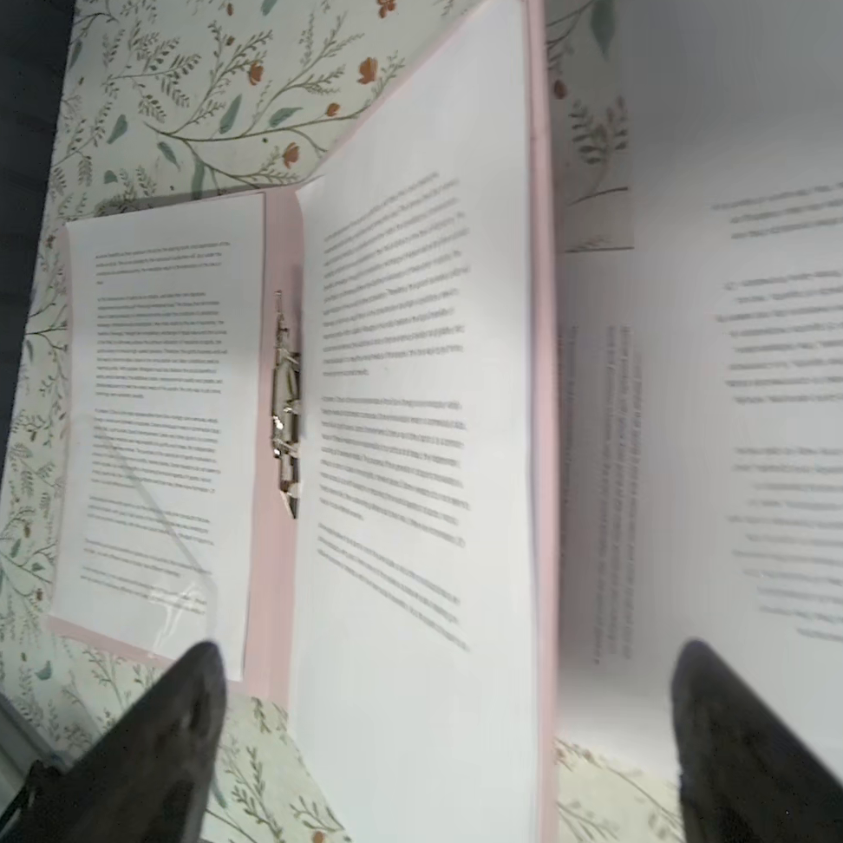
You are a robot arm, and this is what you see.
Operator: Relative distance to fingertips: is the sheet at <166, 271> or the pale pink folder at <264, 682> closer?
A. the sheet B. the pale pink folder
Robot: B.
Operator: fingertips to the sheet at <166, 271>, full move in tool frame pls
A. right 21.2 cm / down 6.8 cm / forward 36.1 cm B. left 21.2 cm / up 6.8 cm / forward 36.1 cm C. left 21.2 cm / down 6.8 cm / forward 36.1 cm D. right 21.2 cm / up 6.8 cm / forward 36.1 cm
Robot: C.
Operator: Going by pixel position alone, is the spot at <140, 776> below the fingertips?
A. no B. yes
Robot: B.
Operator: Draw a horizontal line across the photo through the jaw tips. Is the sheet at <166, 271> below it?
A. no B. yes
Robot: A.
